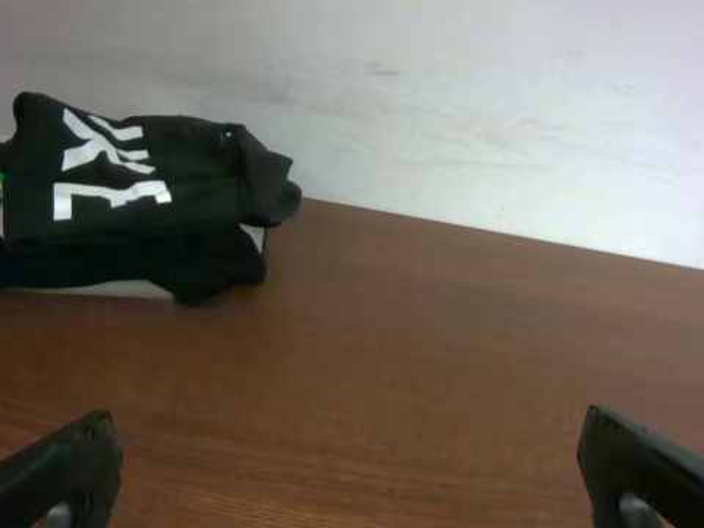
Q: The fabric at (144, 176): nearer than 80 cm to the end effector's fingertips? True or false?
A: True.
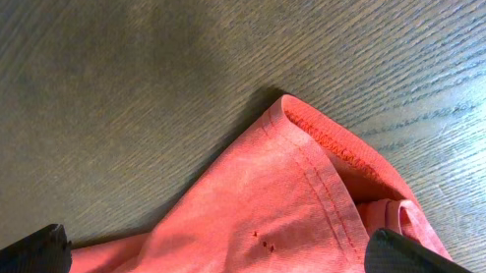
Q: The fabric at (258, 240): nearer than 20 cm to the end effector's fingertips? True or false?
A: True.
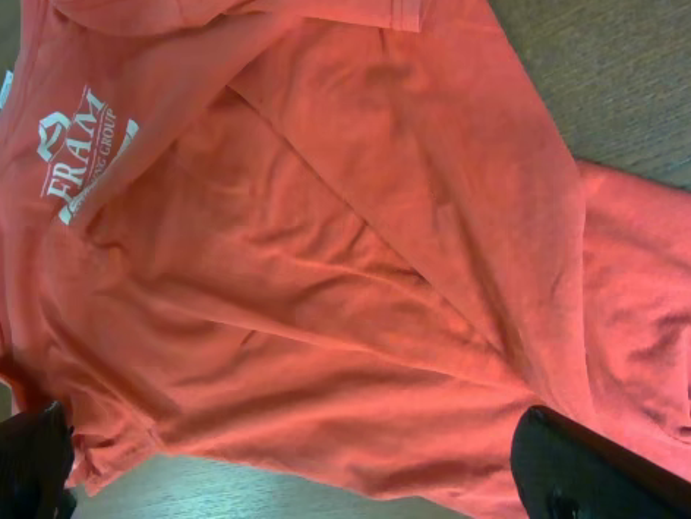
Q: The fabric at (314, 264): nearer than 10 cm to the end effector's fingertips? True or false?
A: False.
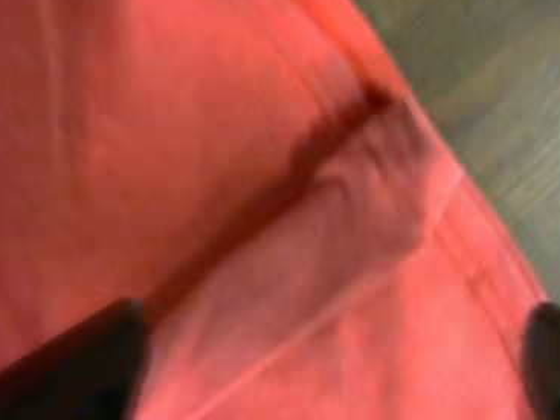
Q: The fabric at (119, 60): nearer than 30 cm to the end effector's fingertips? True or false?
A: True.
